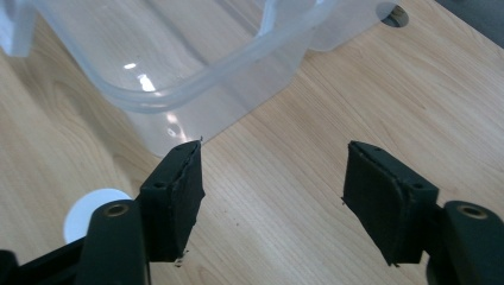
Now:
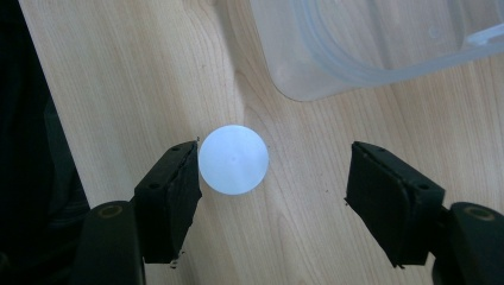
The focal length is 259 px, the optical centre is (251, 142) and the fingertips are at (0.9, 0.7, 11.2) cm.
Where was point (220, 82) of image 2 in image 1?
[101, 170]
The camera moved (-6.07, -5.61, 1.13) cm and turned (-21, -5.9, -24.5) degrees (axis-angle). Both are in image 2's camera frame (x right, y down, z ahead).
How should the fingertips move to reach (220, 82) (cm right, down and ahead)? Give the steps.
In image 1: (101, 170)
Lens distortion: small
Without the rotation = (101, 170) rotated by (21, 5.9, 24.5) degrees = (147, 16)
Shift in x = 147 − 220 = -73 px
Pixels from centre = 147 − 251 = -104 px
Depth = (focal length × move right − pixels from centre × move ahead) / shift = (259 × (-6.07) − (-104) × 1.13) / (-73) = (-1572.13 − (-117.52)) / (-73) = -1454.61 / (-73) = 19.9 cm
Right of the camera = (x − centre x) × depth / focal length = (220 − 251) × 19.9 / 259 = -2.4 cm
Down from the camera = (y − centre y) × depth / focal length = (82 − 142) × 19.9 / 259 = -4.6 cm
From the fingertips = (right, down, depth) − fingertips = (-2.4, -4.6, 19.9) − (0.9, 0.7, 11.2) = (-3.3, -5.3, 8.7) cm
If I closed now, would that point be between the fingertips? no
